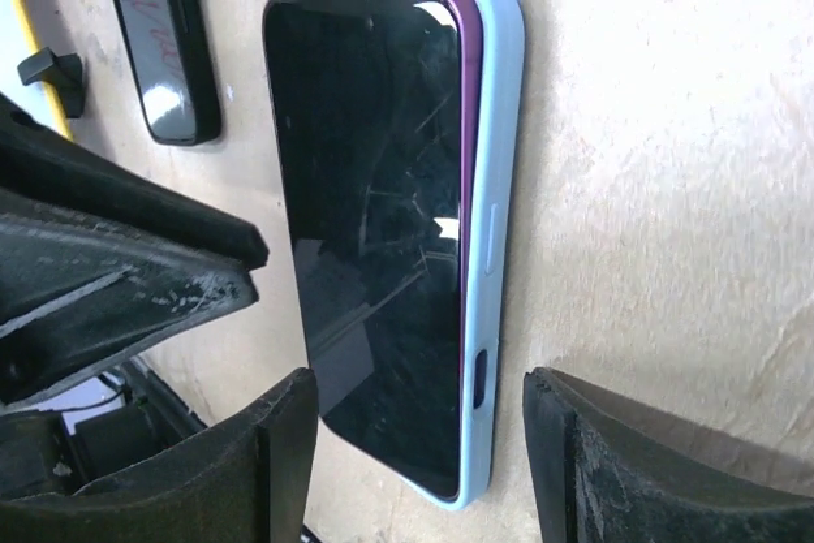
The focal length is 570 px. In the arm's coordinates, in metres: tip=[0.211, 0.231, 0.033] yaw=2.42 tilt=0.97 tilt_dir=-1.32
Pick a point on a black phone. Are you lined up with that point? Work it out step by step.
Black phone: at (158, 78)
Spot straight below the gripper: (448, 368)
Gap right in the picture ≈ -0.198 m
Gap up in the picture ≈ 0.074 m
Picture right, in the arm's axes = (cos(yaw), sin(yaw)) = (cos(2.42), sin(2.42)) = (-0.751, 0.661)
Picture up, in the arm's axes = (-sin(yaw), cos(yaw)) = (-0.661, -0.751)
Move = gap right * picture right + gap up * picture up = -0.198 * (-0.751, 0.661) + 0.074 * (-0.661, -0.751) = (0.100, -0.186) m
Goal = tip + move = (0.211, 0.231) + (0.100, -0.186) = (0.311, 0.045) m
Distance to move = sqrt(0.100^2 + (-0.186)^2) = 0.211 m
Lined up (within 0.02 m)? 0.211 >= 0.02, so no
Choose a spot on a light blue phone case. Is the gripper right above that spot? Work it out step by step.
Light blue phone case: at (487, 293)
Spot straight below the gripper: (448, 368)
Gap right in the picture ≈ 0.009 m
Gap up in the picture ≈ 0.023 m
Picture right, in the arm's axes = (cos(yaw), sin(yaw)) = (cos(2.42), sin(2.42)) = (-0.751, 0.661)
Picture up, in the arm's axes = (-sin(yaw), cos(yaw)) = (-0.661, -0.751)
Move = gap right * picture right + gap up * picture up = 0.009 * (-0.751, 0.661) + 0.023 * (-0.661, -0.751) = (-0.022, -0.011) m
Goal = tip + move = (0.211, 0.231) + (-0.022, -0.011) = (0.189, 0.220) m
Distance to move = sqrt((-0.022)^2 + (-0.011)^2) = 0.025 m
Lined up (within 0.02 m)? 0.025 >= 0.02, so no
